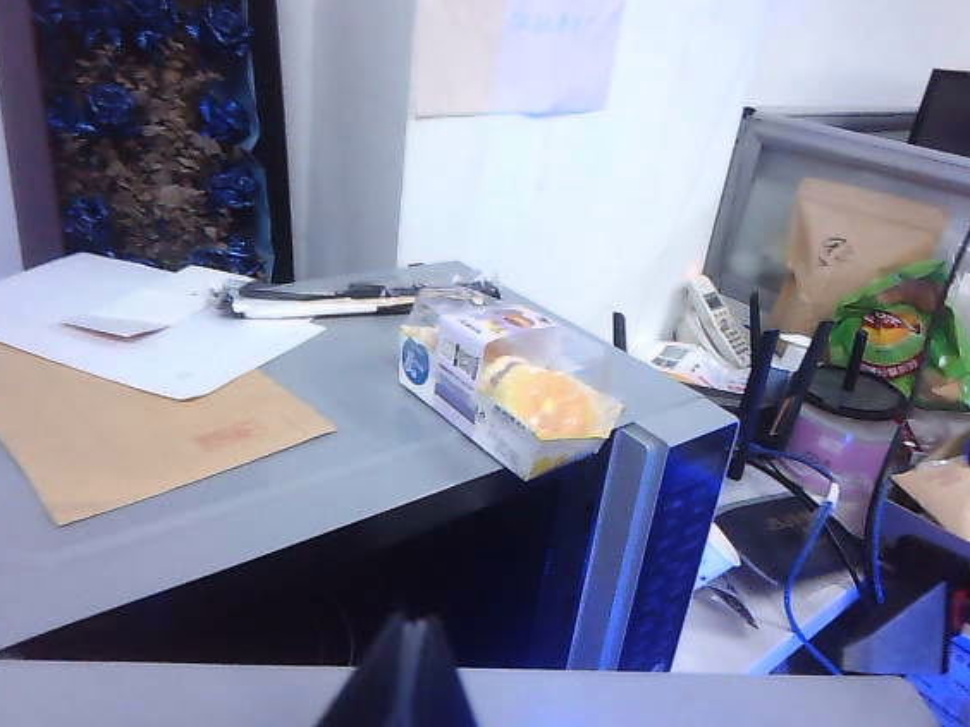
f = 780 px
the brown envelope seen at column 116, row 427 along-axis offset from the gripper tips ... 26.3 cm.
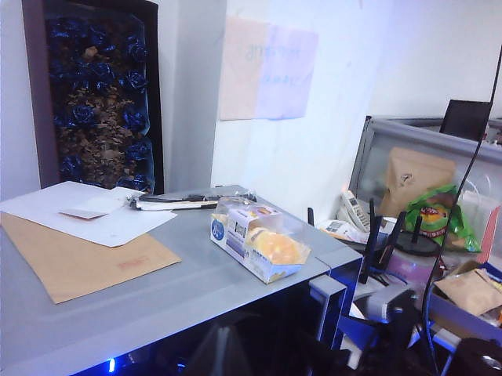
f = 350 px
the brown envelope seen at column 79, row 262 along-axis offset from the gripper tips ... 24.8 cm.
